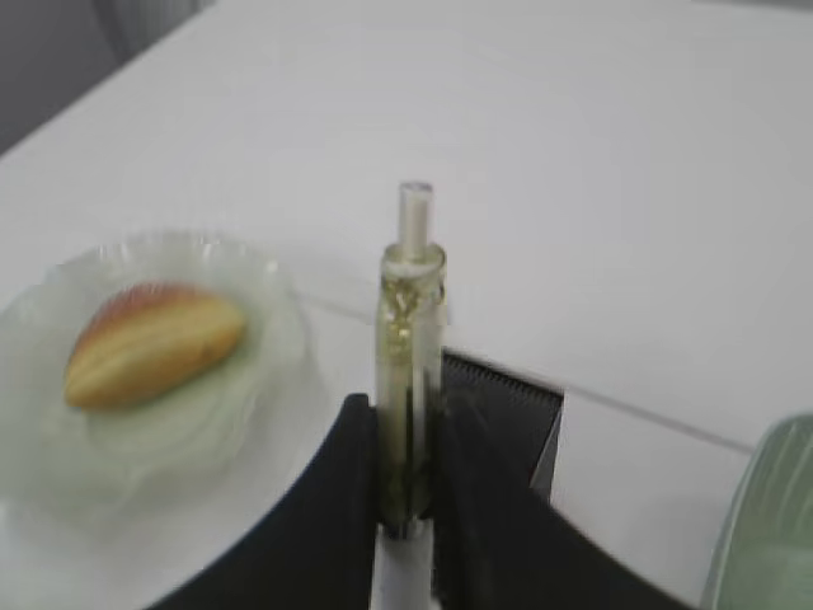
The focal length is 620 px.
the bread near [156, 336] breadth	2.8 inches
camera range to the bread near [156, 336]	15.9 inches
